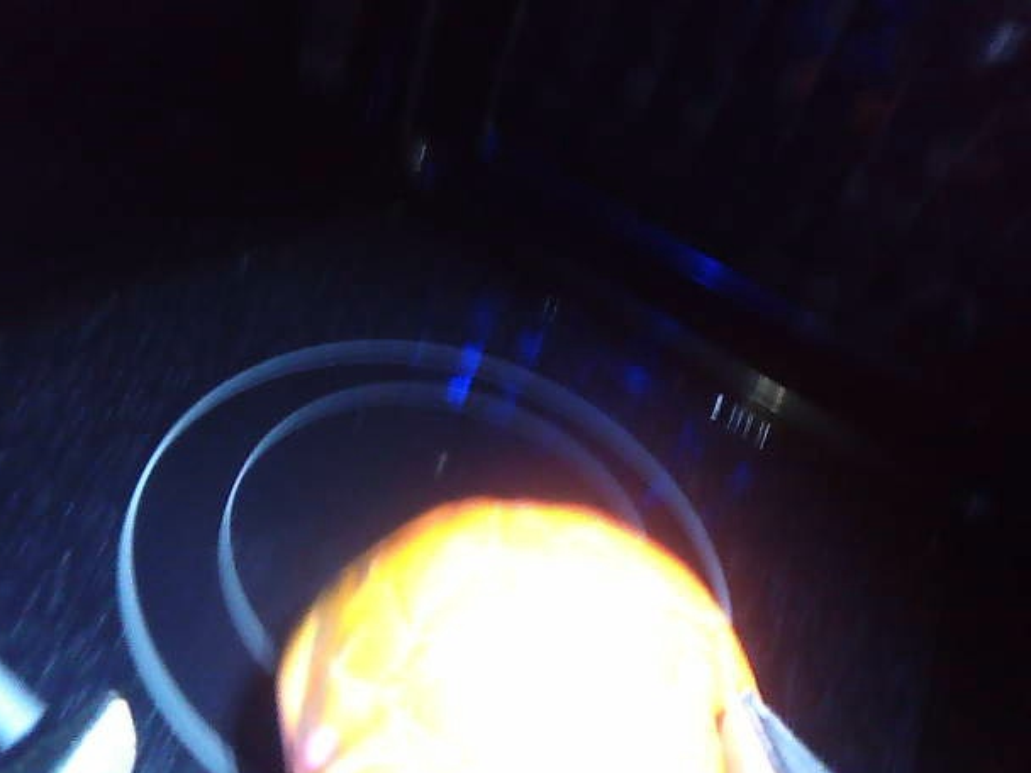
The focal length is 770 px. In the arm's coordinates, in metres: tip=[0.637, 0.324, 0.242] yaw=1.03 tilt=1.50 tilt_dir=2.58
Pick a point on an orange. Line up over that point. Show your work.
Orange: at (514, 670)
Going straight down, the gripper lands at: (422, 712)
Error right in the picture ≈ 0.011 m
Error up in the picture ≈ 0.005 m
Picture right, in the arm's axes = (cos(yaw), sin(yaw)) = (cos(1.03), sin(1.03)) = (0.515, 0.857)
Picture up, in the arm's axes = (-sin(yaw), cos(yaw)) = (-0.857, 0.515)
Move = error right * picture right + error up * picture up = 0.011 * (0.515, 0.857) + 0.005 * (-0.857, 0.515) = (0.001, 0.012) m
New position = tip + move = (0.637, 0.324) + (0.001, 0.012) = (0.638, 0.336) m
Length of the move = sqrt(0.001^2 + 0.012^2) = 0.012 m
Lined up already (within 0.02 m)? 0.012 < 0.02, so yes
